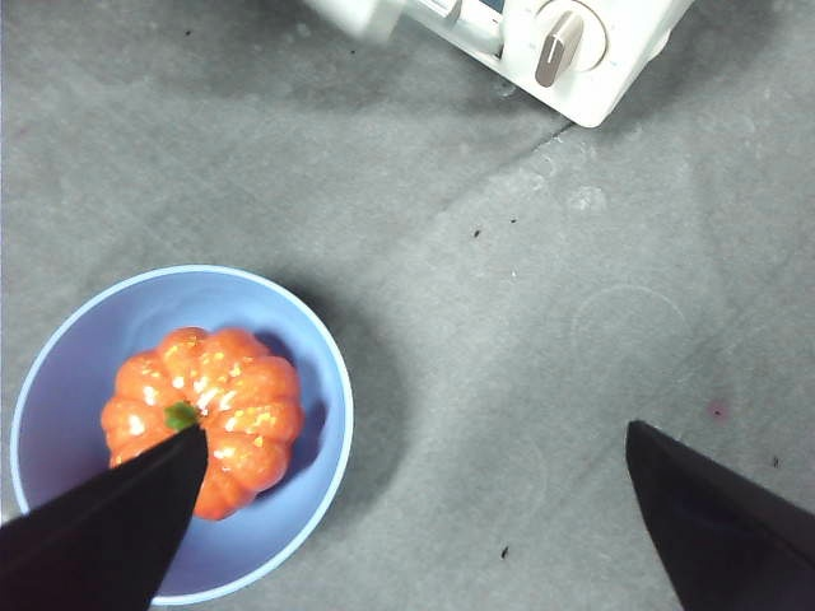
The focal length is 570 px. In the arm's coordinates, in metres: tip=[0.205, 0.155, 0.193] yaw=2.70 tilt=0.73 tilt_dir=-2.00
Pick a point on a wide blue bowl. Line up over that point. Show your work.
Wide blue bowl: at (57, 439)
Where the gripper would land: (419, 484)
Error right in the picture ≈ -0.153 m
Error up in the picture ≈ 0.014 m
Picture right, in the arm's axes = (cos(yaw), sin(yaw)) = (cos(2.70), sin(2.70)) = (-0.904, 0.427)
Picture up, in the arm's axes = (-sin(yaw), cos(yaw)) = (-0.427, -0.904)
Move = error right · picture right + error up · picture up = -0.153 · (-0.904, 0.427) + 0.014 · (-0.427, -0.904) = (0.132, -0.078) m
Goal = tip + move = (0.205, 0.155) + (0.132, -0.078) = (0.337, 0.077) m
Length of the move = √(0.132² + (-0.078)²) = 0.153 m
Already lined up (within 0.02 m)? 0.153 ≥ 0.02, so no
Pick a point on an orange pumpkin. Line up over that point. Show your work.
Orange pumpkin: at (219, 381)
Where the gripper would land: (419, 484)
Error right in the picture ≈ -0.084 m
Error up in the picture ≈ 0.037 m
Picture right, in the arm's axes = (cos(yaw), sin(yaw)) = (cos(2.70), sin(2.70)) = (-0.904, 0.427)
Picture up, in the arm's axes = (-sin(yaw), cos(yaw)) = (-0.427, -0.904)
Move = error right · picture right + error up · picture up = -0.084 · (-0.904, 0.427) + 0.037 · (-0.427, -0.904) = (0.060, -0.069) m
Goal = tip + move = (0.205, 0.155) + (0.060, -0.069) = (0.265, 0.086) m
Length of the move = √(0.060² + (-0.069)²) = 0.091 m
Already lined up (within 0.02 m)? 0.091 ≥ 0.02, so no
